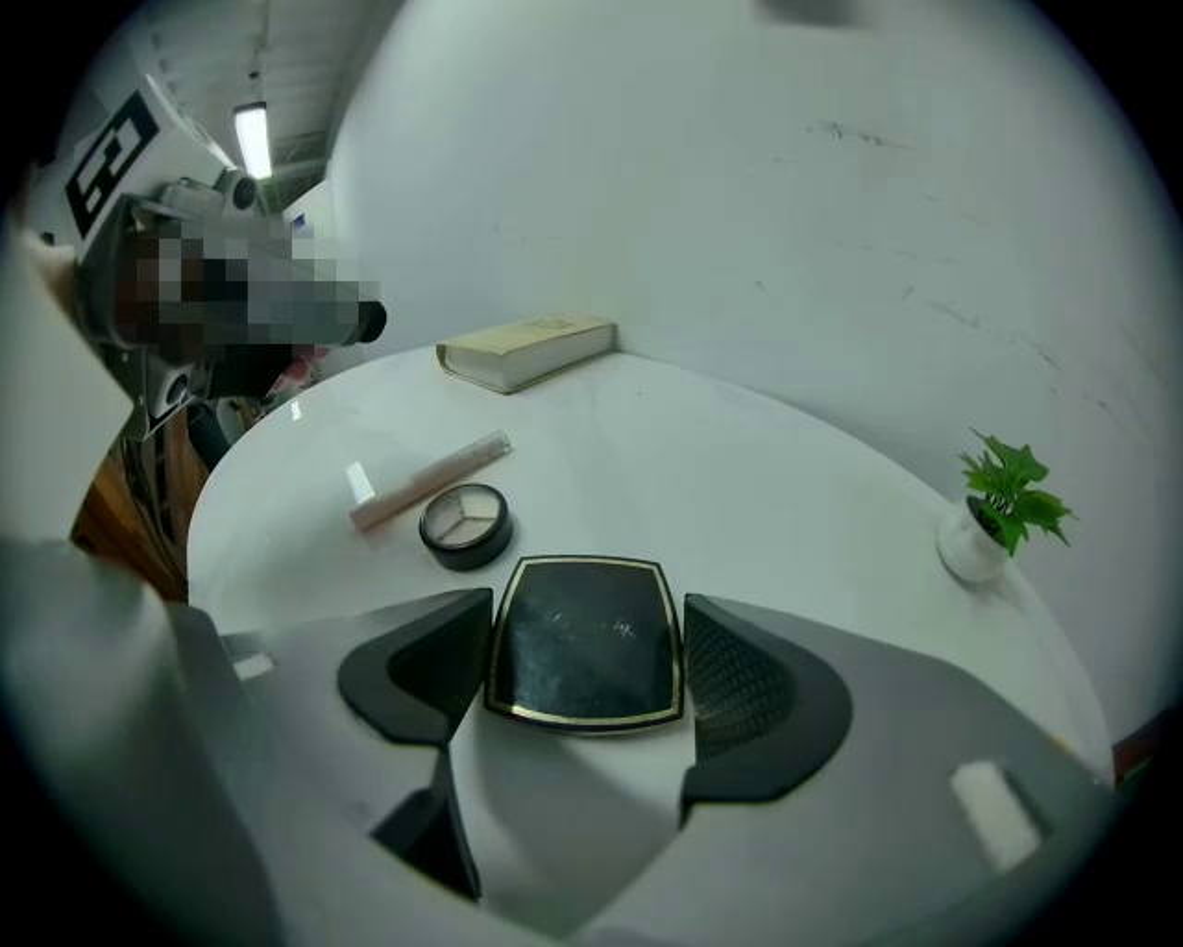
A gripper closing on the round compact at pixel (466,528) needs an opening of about 4.7 centimeters.
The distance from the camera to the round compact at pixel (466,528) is 13.9 centimeters.
